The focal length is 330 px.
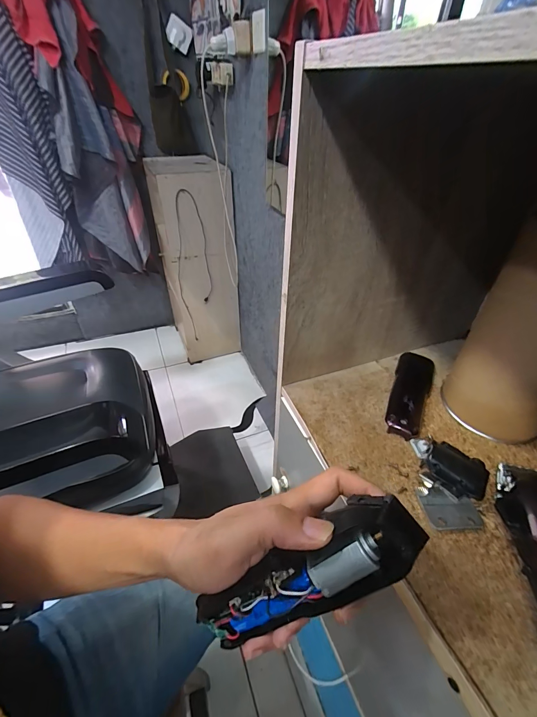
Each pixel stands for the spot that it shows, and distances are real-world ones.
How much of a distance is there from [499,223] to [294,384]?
0.878 ft

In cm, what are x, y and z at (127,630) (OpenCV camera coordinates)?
(-18.7, 36.0, 43.4)

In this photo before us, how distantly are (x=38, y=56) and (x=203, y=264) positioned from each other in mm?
828

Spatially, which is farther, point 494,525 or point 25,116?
point 25,116

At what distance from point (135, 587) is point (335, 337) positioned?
477 mm

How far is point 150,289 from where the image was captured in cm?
185.6

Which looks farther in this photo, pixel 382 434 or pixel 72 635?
pixel 72 635

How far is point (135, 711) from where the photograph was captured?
38.3cm

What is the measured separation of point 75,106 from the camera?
3.849ft

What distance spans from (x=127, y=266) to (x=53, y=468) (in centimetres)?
136.0

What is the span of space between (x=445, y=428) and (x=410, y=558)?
20.3 cm

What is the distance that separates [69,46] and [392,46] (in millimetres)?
1462

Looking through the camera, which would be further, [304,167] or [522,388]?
[522,388]

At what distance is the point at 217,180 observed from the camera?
126.4 centimetres

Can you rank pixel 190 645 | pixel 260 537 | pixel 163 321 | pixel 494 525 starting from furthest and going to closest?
pixel 163 321 → pixel 190 645 → pixel 494 525 → pixel 260 537

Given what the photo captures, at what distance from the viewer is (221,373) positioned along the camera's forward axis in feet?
5.569

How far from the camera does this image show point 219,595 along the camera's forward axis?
211 millimetres

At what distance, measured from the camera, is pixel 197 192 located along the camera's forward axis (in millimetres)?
1279

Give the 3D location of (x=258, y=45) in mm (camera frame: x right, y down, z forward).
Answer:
(-26, -836, 876)

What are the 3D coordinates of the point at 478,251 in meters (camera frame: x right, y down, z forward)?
(0.225, -0.115, 0.352)

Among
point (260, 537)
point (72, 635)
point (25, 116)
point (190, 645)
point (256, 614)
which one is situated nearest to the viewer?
point (260, 537)

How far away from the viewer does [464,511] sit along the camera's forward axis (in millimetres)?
277

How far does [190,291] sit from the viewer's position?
1554mm
